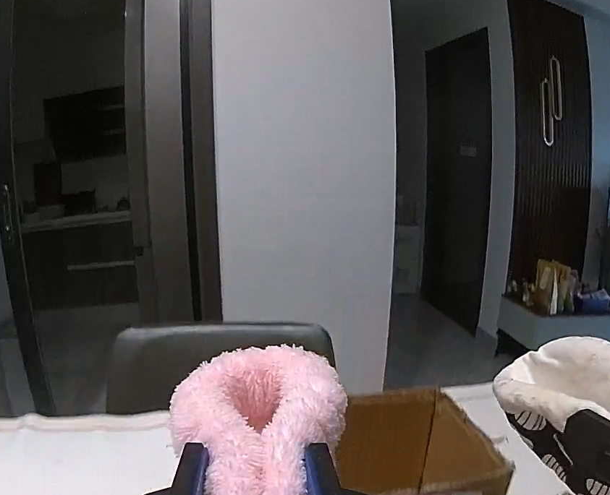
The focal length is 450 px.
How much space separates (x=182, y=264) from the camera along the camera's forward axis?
1497mm

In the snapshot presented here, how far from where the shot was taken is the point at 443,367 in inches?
93.84

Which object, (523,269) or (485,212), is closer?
(523,269)

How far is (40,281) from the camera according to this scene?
10.053 feet

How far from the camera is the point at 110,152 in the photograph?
3.22m

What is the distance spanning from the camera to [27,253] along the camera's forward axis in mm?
3022

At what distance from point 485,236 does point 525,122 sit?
2.646 ft

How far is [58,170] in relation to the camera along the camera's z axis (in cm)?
320.6

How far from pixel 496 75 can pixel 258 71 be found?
183.5 cm

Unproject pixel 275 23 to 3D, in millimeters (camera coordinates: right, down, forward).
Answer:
(-73, -729, 1303)

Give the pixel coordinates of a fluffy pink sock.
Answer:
(255, 430)

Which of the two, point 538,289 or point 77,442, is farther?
point 538,289

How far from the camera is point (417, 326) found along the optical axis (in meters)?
3.02

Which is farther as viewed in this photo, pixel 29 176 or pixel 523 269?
pixel 29 176

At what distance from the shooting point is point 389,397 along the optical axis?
40.1 cm

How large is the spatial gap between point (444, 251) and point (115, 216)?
8.236 feet

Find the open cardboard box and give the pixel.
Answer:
(433, 467)

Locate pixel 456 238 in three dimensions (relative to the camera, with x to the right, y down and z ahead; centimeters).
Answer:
(111.9, -10.4, 316.9)

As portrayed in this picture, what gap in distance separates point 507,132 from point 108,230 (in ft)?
9.24
